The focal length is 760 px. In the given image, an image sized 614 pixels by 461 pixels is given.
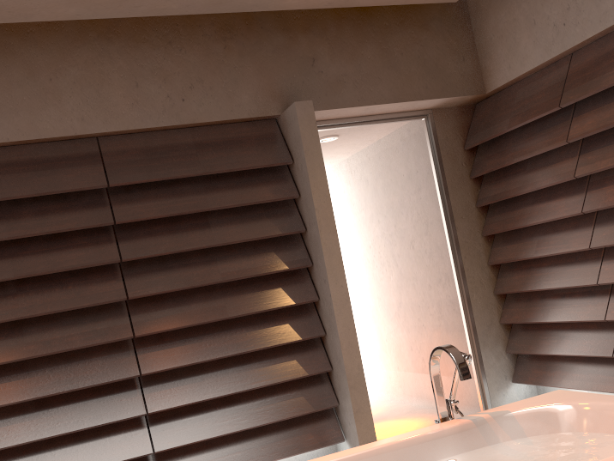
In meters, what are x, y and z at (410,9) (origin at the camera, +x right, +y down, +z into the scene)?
(0.63, -1.35, 4.60)

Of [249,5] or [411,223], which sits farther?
[411,223]

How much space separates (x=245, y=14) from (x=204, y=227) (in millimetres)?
1233

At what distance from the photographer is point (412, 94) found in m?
4.53

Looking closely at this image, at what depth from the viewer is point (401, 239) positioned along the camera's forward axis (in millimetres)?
4697

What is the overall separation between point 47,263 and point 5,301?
0.25m

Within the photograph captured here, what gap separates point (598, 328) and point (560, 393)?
1.55 metres

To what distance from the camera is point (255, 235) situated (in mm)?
4026

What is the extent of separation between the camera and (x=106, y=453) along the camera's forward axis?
367 centimetres

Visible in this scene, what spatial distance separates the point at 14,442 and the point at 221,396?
974 millimetres

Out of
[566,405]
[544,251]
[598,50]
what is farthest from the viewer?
[544,251]

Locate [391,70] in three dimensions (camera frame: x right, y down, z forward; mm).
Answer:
(503, -948, 4499)

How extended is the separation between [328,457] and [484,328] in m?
2.61

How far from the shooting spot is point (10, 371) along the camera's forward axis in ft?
11.9

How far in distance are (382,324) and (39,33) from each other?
8.15 ft

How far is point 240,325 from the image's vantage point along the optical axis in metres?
4.01

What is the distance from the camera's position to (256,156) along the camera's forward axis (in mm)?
4109

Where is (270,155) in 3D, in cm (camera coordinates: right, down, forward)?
(-20, -40, 413)

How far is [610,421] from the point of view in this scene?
2.34m

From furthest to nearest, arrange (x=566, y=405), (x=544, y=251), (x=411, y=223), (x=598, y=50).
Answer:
(x=411, y=223) > (x=544, y=251) > (x=598, y=50) > (x=566, y=405)

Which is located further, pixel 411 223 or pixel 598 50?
pixel 411 223

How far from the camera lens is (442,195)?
15.8 ft
